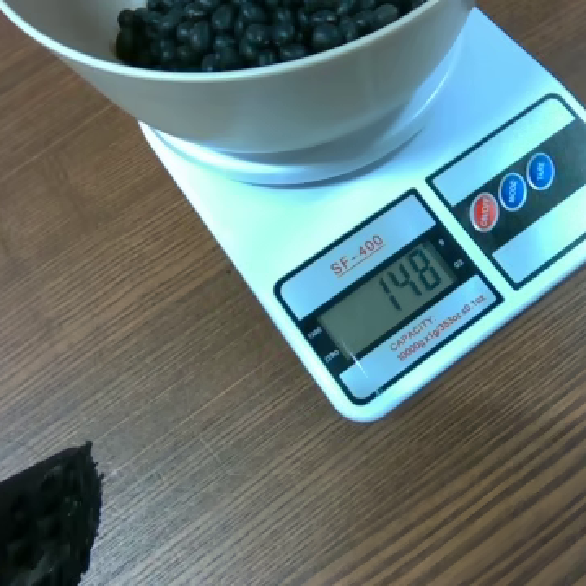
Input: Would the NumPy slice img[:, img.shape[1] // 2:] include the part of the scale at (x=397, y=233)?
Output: Yes
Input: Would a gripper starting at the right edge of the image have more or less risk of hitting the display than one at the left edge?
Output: More
